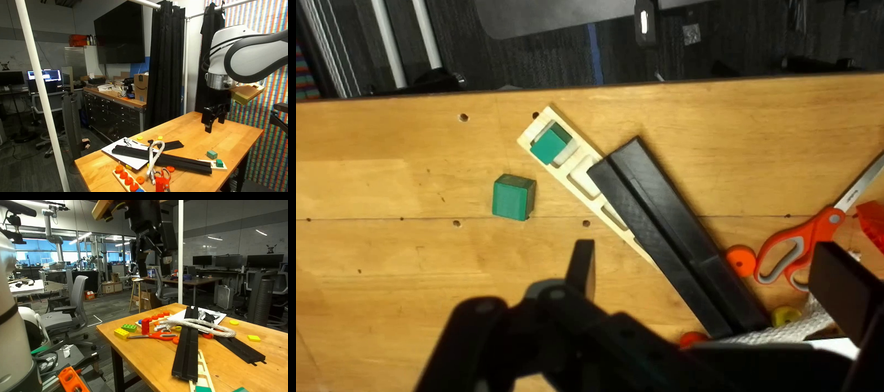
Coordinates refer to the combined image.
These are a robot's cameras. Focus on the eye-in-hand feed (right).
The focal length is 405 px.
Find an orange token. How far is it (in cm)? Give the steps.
Pixel: (741, 261)
Endpoints: (732, 266), (753, 251)
Span in the image = √((753 − 732)² + (266 − 251)²) = 26 px
Actual span ≈ 2.9 cm
Depth = focal length × actual span ÷ span in the image = 405 × 2.9 ÷ 26 = 45.2 cm
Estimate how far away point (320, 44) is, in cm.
130.2
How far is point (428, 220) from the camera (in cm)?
48.9
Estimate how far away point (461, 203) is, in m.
0.474
